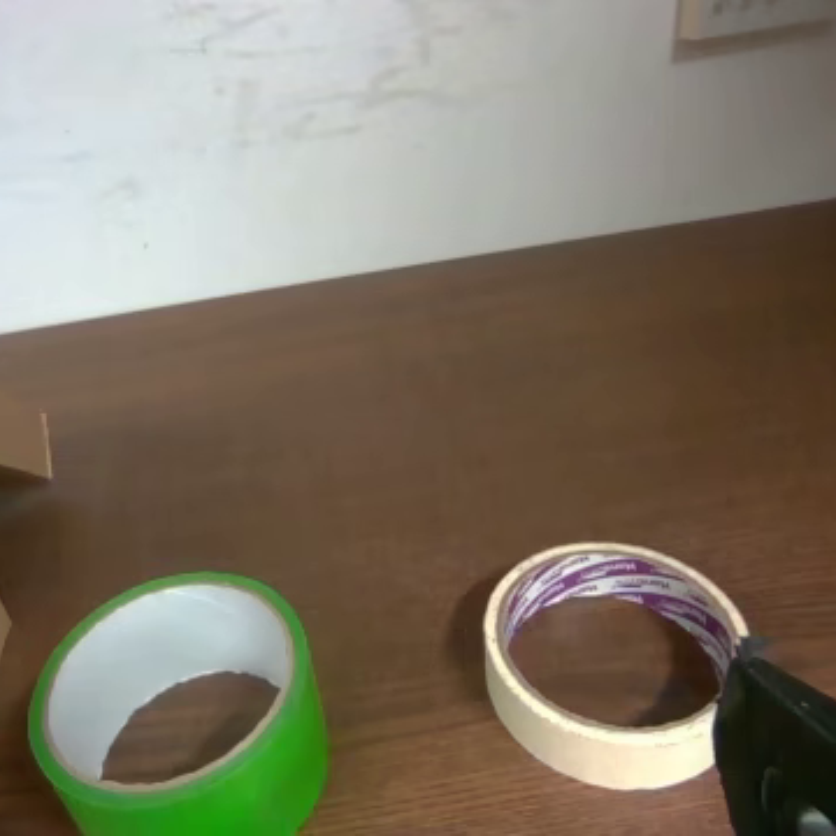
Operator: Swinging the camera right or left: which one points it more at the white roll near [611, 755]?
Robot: Right.
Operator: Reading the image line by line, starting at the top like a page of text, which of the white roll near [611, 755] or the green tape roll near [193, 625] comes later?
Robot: The white roll.
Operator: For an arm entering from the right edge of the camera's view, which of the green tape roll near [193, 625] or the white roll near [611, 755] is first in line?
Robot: The white roll.
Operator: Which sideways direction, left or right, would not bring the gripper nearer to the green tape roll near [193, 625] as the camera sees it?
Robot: Right.
